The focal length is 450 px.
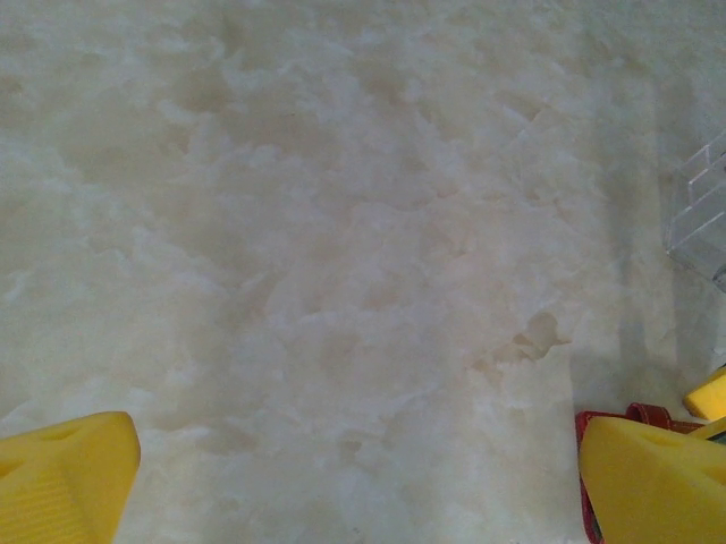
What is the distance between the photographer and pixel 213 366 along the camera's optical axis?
0.779ft

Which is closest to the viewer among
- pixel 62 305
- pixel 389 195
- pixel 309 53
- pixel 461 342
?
pixel 62 305

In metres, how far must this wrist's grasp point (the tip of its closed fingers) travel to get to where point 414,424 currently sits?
0.17

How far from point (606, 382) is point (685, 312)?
0.346 ft

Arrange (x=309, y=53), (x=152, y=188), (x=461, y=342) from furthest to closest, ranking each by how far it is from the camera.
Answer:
(x=309, y=53)
(x=461, y=342)
(x=152, y=188)

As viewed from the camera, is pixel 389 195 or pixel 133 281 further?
pixel 389 195

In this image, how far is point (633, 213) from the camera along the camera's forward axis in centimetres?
36.5

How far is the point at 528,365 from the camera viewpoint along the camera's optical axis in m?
0.29

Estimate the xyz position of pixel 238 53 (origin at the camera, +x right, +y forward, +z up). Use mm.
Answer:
(-82, 311, 156)

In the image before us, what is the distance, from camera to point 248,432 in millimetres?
231

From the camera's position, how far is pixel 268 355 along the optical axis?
0.25 metres

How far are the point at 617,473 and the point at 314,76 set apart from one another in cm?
31.1

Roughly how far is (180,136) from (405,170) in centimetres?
15.0

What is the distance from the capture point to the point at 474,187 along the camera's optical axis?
32.8 cm

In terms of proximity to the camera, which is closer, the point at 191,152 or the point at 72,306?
the point at 72,306

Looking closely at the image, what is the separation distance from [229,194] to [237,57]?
0.359 ft

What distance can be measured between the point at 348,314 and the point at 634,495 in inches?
7.82

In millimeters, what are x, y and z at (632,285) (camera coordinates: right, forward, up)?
(212, 338, -7)

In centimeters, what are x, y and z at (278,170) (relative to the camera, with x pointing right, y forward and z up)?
(-5.0, 28.8, 6.8)

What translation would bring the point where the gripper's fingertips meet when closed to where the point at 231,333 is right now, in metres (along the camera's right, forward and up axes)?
(-0.069, 0.152, 0.002)

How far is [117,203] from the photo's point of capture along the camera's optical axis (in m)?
0.25

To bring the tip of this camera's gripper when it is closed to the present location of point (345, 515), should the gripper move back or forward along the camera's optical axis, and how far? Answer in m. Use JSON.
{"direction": "forward", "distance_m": 0.136}

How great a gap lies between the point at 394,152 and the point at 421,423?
7.25 inches

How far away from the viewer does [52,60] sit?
0.27 m

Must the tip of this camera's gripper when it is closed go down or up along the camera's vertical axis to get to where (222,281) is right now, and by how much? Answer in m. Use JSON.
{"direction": "up", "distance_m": 0.031}

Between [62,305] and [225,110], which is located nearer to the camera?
[62,305]

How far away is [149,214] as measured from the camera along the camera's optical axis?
0.26 meters
